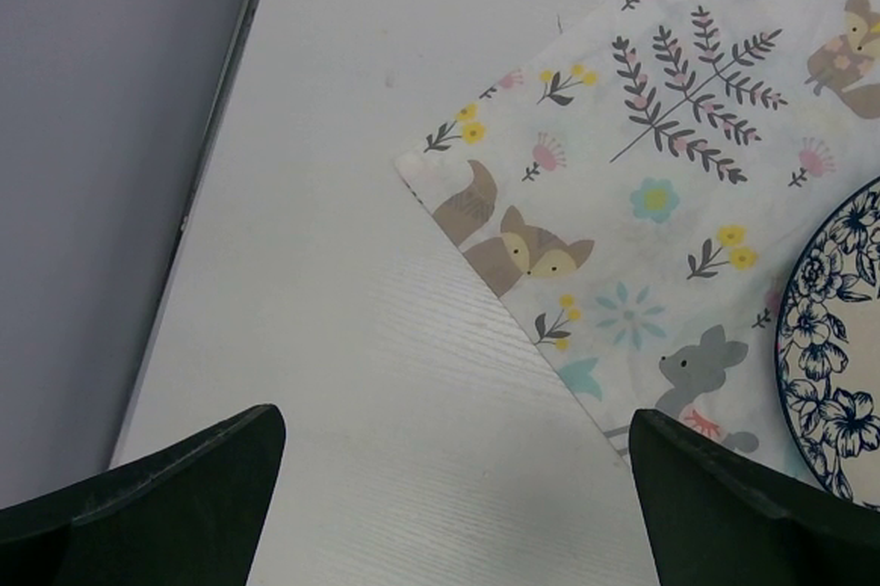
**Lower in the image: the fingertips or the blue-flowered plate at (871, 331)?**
the fingertips

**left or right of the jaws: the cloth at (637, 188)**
right

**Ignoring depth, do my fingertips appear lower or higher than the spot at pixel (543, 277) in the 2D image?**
lower

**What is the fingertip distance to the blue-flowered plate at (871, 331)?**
0.270m

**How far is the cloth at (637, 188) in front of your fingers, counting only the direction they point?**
0.204m

